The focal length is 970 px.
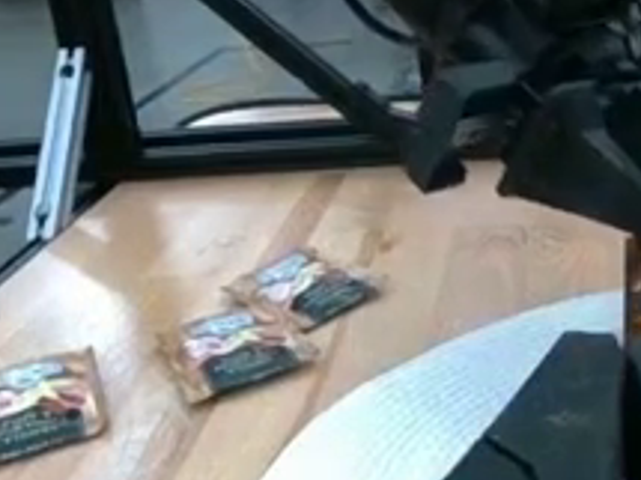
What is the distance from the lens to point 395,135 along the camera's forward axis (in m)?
0.746

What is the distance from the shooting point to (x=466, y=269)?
1.838ft

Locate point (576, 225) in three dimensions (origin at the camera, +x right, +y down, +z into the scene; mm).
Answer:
(160, -9, 591)

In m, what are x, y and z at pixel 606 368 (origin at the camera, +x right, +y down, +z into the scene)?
(0.027, 0.012, 0.088)

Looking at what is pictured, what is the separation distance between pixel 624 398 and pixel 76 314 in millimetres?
536

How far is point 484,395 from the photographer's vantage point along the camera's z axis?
434 millimetres

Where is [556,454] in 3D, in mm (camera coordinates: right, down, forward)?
(18, 16, 71)

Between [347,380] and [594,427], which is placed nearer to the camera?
[594,427]

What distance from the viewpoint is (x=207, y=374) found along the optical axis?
1.645ft

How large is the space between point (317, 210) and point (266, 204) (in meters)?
0.042

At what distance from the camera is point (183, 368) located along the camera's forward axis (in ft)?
1.685

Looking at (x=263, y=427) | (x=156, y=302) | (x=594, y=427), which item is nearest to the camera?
(x=594, y=427)

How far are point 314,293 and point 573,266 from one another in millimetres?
148

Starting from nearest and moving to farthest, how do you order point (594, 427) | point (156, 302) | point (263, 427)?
point (594, 427) < point (263, 427) < point (156, 302)

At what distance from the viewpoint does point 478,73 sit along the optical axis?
14.69 inches

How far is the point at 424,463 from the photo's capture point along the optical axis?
398mm

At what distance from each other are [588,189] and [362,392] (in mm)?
141

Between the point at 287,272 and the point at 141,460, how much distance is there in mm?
176

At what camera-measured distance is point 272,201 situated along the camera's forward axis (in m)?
0.713

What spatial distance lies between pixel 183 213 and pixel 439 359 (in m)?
0.307

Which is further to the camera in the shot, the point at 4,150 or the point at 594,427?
the point at 4,150

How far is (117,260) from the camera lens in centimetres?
65.9

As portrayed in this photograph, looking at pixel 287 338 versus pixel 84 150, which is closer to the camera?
pixel 287 338
